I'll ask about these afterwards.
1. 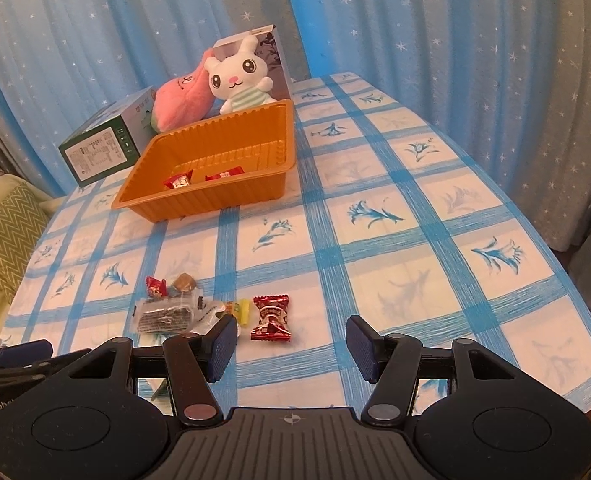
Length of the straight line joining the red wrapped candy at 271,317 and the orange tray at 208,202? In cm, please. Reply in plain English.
As the crow flies, the red wrapped candy at 271,317 to the orange tray at 208,202 is 21.4 cm.
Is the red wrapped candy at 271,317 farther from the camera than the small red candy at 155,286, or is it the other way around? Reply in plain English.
Given the red wrapped candy at 271,317 and the small red candy at 155,286, the farther one from the lens is the small red candy.
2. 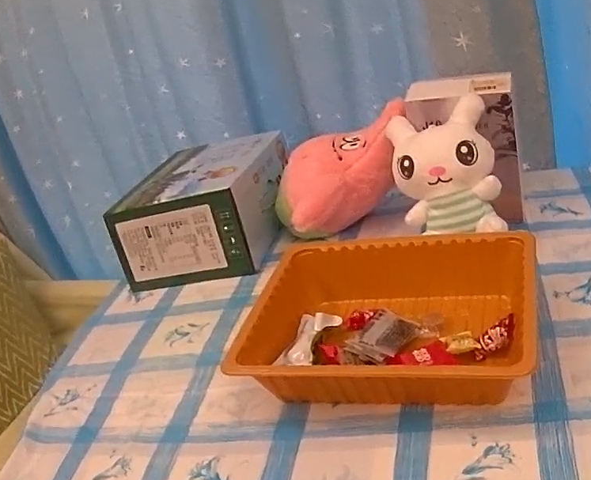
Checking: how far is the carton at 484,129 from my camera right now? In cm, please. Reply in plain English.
The distance between the lens and the carton at 484,129 is 71.1 cm.
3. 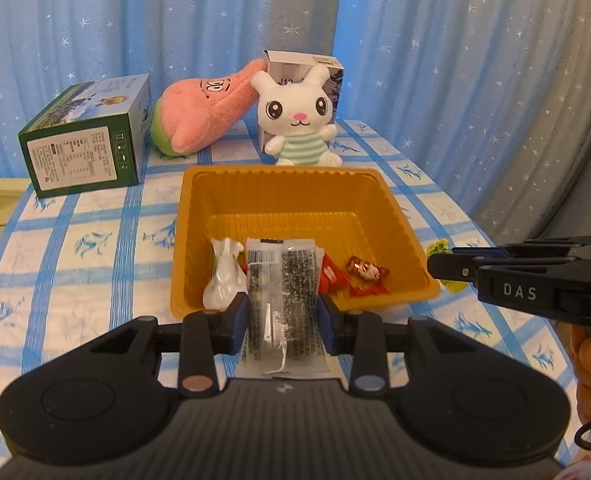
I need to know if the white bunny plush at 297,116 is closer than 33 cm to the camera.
No
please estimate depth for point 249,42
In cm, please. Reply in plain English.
From the lens, point 249,42 is about 60.6 cm away.
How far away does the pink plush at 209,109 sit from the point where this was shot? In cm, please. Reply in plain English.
The camera sees the pink plush at 209,109 at a depth of 46.0 cm.
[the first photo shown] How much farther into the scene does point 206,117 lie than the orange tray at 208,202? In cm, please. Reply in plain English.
Along the depth axis, point 206,117 lies beyond the orange tray at 208,202 by 33.9 cm.
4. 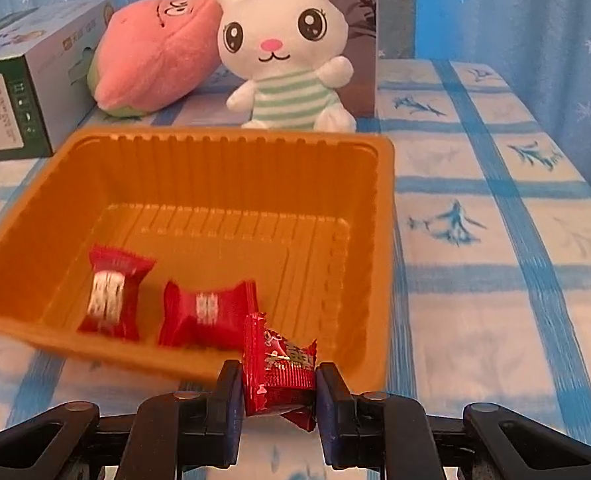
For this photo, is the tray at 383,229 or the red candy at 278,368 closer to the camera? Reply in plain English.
Between the tray at 383,229 and the red candy at 278,368, the lens is nearest to the red candy.
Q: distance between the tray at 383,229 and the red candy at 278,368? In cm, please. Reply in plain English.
The Euclidean distance from the tray at 383,229 to the red candy at 278,368 measures 18.0 cm.
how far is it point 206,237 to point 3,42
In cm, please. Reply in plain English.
Straight-line distance, point 206,237 to point 3,42: 38.2 cm.
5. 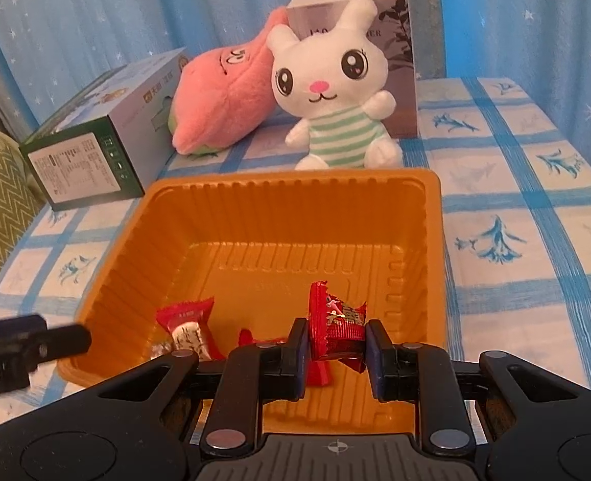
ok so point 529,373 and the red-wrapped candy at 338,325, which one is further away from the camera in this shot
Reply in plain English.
Between the red-wrapped candy at 338,325 and point 529,373, the one that lies farther from the camera is the red-wrapped candy at 338,325.
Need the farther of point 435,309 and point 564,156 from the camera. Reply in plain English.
Comparing point 435,309 with point 564,156, the object at greater depth is point 564,156.
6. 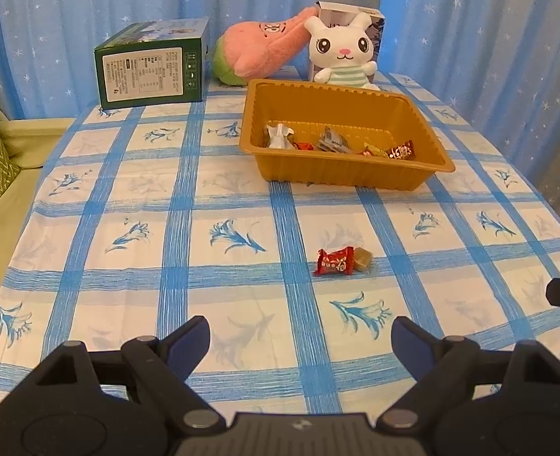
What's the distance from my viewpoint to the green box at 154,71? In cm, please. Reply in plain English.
From the lens, the green box at 154,71 is about 54.8 cm away.
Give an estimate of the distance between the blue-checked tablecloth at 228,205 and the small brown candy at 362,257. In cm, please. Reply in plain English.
A string stretched from the blue-checked tablecloth at 228,205 to the small brown candy at 362,257 would measure 17.0 cm.
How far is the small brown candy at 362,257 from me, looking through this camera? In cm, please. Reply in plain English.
The camera is separated from the small brown candy at 362,257 by 34.6 cm.
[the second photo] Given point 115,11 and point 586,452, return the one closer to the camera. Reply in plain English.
Of point 115,11 and point 586,452, the camera is closer to point 586,452.
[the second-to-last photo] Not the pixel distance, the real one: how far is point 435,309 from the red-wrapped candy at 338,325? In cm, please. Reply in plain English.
Point 435,309 and the red-wrapped candy at 338,325 sit about 10.2 cm from each other.
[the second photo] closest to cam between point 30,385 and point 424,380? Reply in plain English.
Comparing point 30,385 and point 424,380, the smaller distance from the camera belongs to point 424,380.
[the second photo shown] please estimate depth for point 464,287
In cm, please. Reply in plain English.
Relative to the camera, point 464,287 sits at a depth of 61.9 cm.
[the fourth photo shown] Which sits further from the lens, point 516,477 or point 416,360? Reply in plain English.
In terms of distance to the camera, between point 416,360 and point 516,477 the larger belongs to point 416,360.
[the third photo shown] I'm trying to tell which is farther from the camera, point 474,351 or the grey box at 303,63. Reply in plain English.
Looking at point 474,351 and the grey box at 303,63, the one further back is the grey box at 303,63.
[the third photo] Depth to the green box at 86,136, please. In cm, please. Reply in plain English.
Along the camera's viewing axis, the green box at 86,136 is 33.9 cm out.
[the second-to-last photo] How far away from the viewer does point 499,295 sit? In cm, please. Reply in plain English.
Point 499,295 has a depth from the camera of 27.3 cm.
